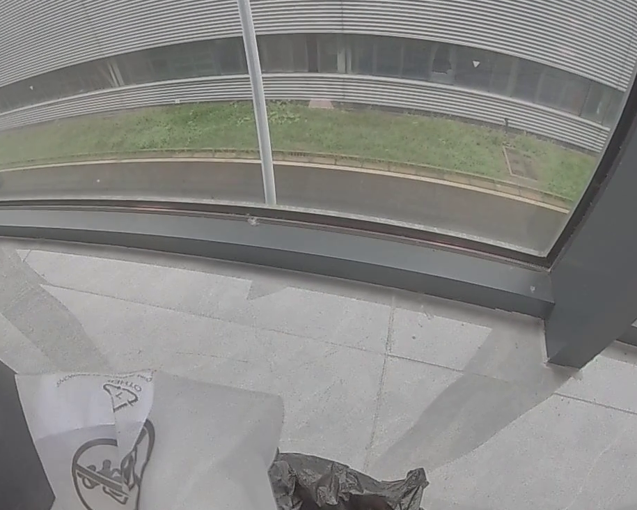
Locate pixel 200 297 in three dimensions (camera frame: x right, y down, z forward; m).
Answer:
(-0.198, 0.069, 0.594)

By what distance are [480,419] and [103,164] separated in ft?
2.521

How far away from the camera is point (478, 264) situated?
612mm

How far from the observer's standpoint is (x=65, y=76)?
494mm

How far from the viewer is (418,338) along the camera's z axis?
22.21 inches

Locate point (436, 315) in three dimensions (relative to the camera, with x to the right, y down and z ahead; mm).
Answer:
(191, 90, 594)

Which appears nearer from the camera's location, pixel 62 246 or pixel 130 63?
pixel 130 63

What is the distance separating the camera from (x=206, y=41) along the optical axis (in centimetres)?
46.4

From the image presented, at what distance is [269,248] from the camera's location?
0.616 metres

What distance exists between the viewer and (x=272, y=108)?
1.739 feet

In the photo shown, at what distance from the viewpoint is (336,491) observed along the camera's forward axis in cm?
20.9

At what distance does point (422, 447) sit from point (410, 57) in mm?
487

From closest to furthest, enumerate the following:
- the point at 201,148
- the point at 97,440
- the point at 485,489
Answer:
the point at 97,440 → the point at 485,489 → the point at 201,148

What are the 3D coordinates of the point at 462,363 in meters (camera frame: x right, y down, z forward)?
(0.222, 0.149, 0.541)

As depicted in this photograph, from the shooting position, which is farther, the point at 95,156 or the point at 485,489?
the point at 95,156

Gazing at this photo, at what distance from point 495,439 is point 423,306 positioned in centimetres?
22.5

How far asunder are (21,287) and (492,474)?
914mm

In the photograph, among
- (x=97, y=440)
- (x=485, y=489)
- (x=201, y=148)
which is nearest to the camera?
(x=97, y=440)

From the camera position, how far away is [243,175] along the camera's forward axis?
622mm

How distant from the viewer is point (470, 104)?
0.487 meters

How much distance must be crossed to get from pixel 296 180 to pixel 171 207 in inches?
10.08

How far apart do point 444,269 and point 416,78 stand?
28.0 centimetres

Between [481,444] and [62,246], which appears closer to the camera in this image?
[481,444]
